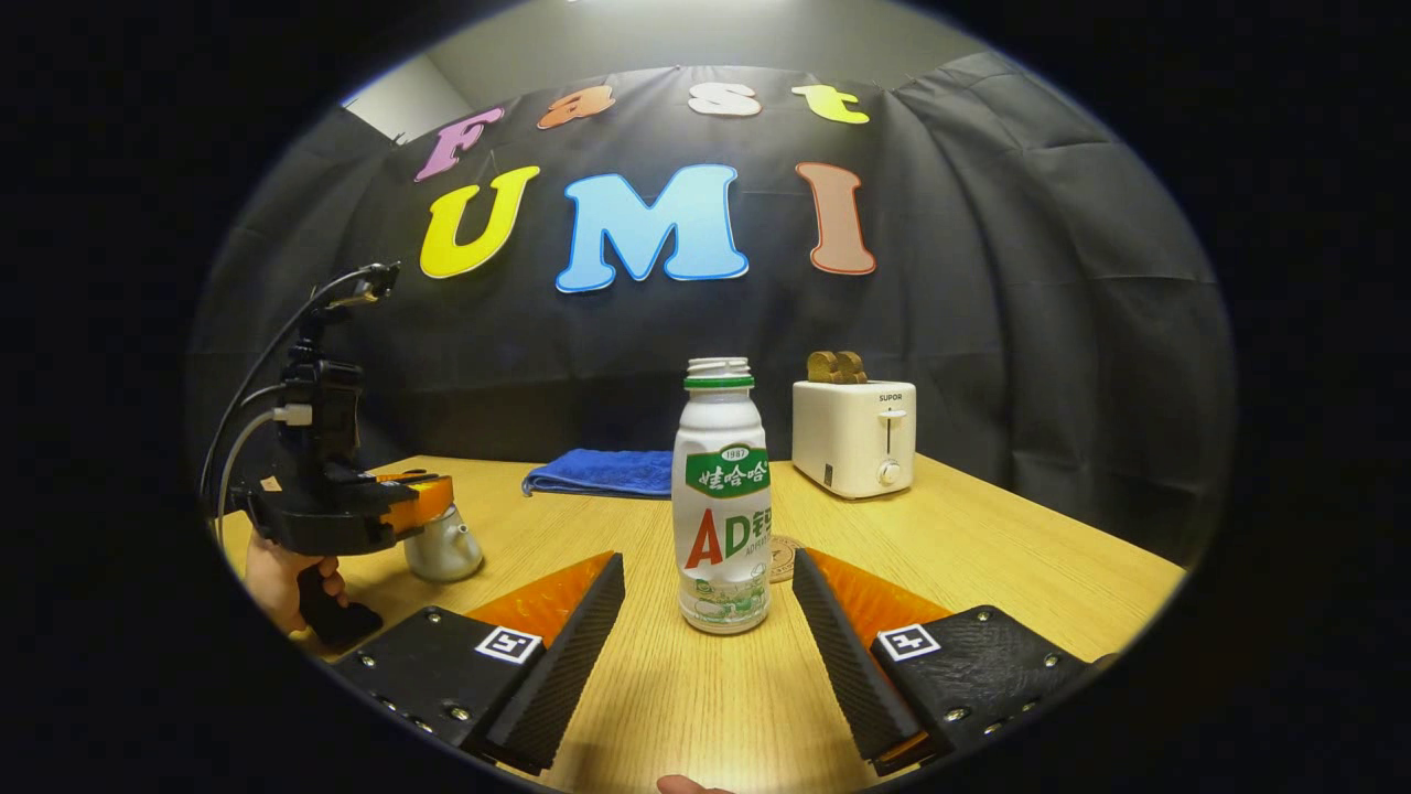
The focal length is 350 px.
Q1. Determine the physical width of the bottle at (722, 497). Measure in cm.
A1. About 5.5 cm.

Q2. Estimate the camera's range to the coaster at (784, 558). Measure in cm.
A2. About 29.8 cm.

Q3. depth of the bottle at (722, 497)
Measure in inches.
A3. About 7.1 in.

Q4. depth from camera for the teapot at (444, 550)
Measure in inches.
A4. About 8.6 in.

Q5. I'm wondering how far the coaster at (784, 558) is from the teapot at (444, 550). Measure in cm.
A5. About 31.4 cm.

